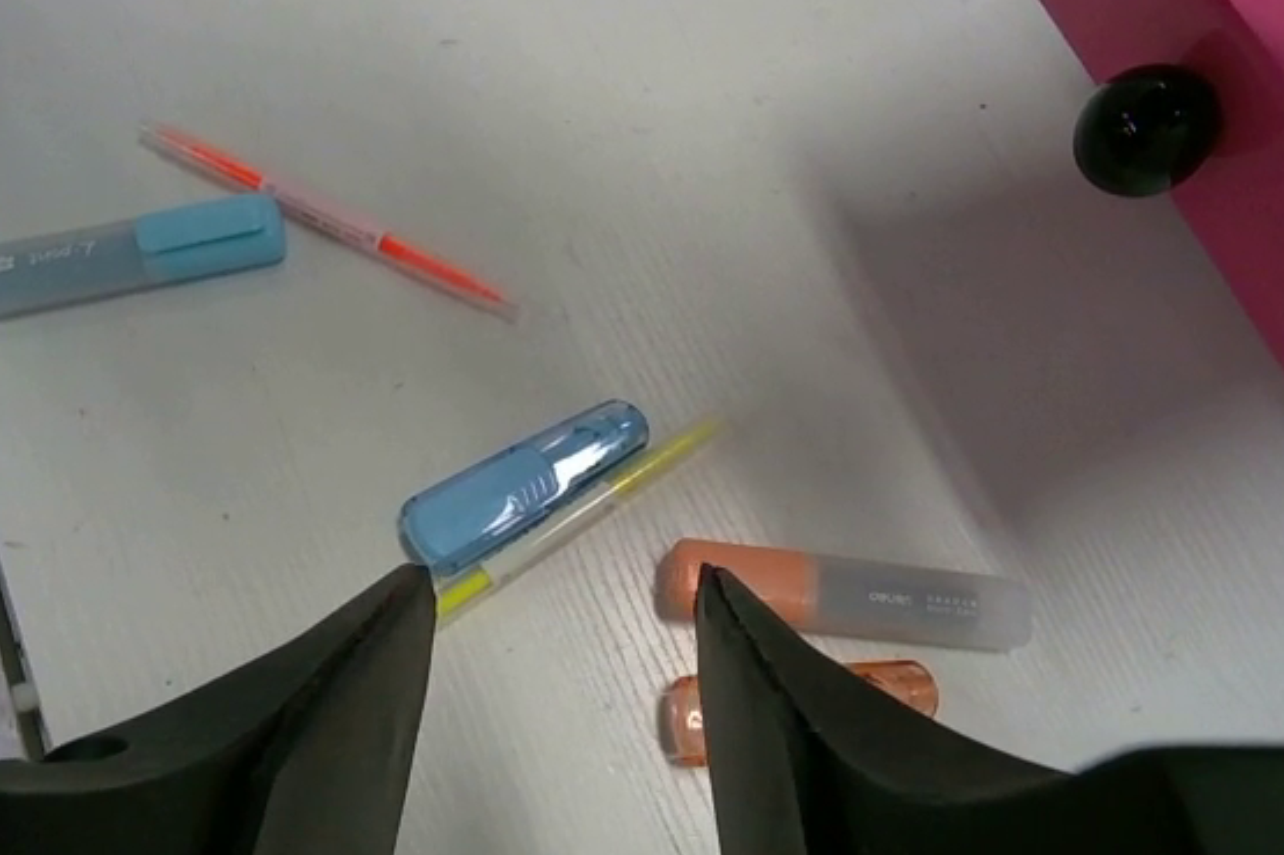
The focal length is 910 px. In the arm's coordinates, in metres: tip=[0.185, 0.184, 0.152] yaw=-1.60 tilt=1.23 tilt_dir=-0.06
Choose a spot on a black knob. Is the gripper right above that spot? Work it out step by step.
Black knob: at (1148, 126)
Where the gripper would land: (538, 687)
Offset right in the image ≈ 0.135 m
Offset up in the image ≈ 0.117 m
Image right, in the arm's axes = (cos(yaw), sin(yaw)) = (cos(-1.60), sin(-1.60)) = (-0.029, -1.000)
Image up, in the arm's axes = (-sin(yaw), cos(yaw)) = (1.000, -0.029)
Move = offset right × image right + offset up × image up = 0.135 × (-0.029, -1.000) + 0.117 × (1.000, -0.029) = (0.113, -0.138) m
Goal = tip + move = (0.185, 0.184) + (0.113, -0.138) = (0.298, 0.046) m
Distance to move = √(0.113² + (-0.138)²) = 0.178 m
Lined up (within 0.02 m)? 0.178 ≥ 0.02, so no
